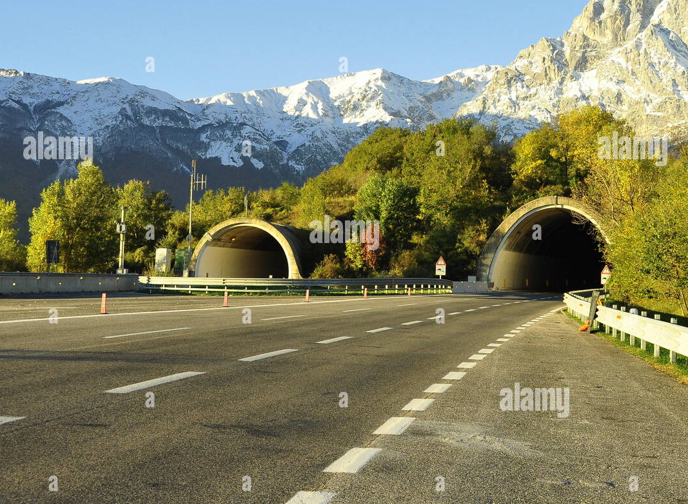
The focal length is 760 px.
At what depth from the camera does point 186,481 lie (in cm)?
495

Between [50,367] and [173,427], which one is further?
[50,367]

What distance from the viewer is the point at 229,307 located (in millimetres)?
28864

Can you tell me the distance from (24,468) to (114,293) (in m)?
40.3

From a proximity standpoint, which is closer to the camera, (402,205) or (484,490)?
(484,490)

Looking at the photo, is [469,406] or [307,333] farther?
[307,333]

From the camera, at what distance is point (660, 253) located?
30.0 metres

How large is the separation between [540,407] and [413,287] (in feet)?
170

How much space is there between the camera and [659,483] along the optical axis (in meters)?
5.47

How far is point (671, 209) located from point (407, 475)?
27.8 metres

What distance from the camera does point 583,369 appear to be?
13.1 meters

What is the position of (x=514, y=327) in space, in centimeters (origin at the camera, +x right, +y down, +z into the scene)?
(537, 238, 2393)

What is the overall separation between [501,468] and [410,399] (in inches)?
128

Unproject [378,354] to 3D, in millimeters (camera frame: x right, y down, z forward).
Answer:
(630, 1863, 13778)

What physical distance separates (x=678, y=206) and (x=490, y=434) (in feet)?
86.5

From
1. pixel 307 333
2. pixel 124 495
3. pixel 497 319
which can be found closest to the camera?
pixel 124 495

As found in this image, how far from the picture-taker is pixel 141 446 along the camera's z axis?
5.84 m

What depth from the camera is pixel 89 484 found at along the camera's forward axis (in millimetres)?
4730

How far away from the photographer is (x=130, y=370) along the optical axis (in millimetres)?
10057

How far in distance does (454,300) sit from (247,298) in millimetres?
12529

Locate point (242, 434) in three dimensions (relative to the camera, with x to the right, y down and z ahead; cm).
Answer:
(-87, 157, 653)

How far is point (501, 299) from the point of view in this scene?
5214 centimetres

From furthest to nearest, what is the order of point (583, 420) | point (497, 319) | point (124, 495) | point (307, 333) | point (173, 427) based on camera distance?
point (497, 319) → point (307, 333) → point (583, 420) → point (173, 427) → point (124, 495)
